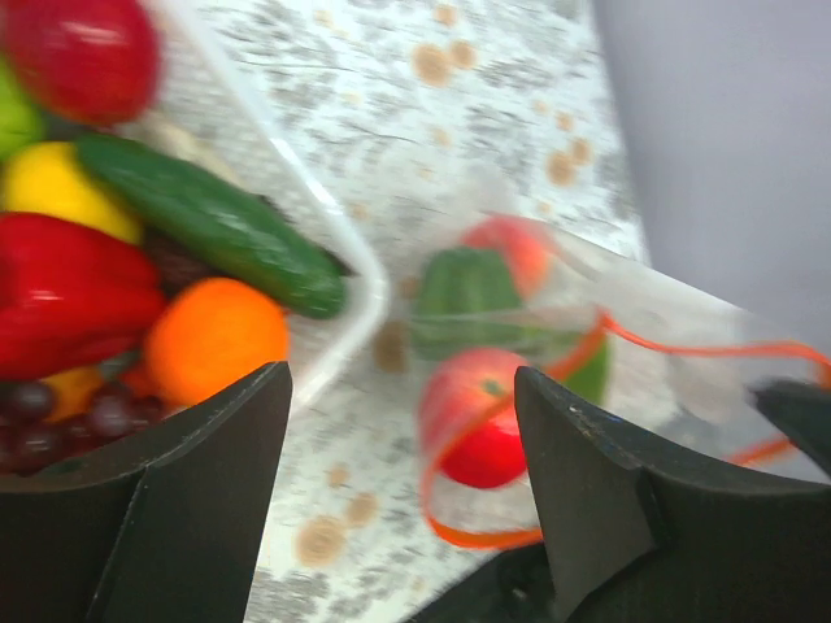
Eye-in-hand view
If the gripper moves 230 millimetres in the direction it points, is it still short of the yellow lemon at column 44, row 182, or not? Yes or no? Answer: No.
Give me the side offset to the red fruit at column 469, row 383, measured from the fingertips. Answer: 3.5 centimetres to the right, roughly.
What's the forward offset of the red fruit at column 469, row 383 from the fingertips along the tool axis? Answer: About 6.7 centimetres along the axis.
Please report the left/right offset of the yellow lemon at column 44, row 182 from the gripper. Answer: 18.7 centimetres to the left, more or less.
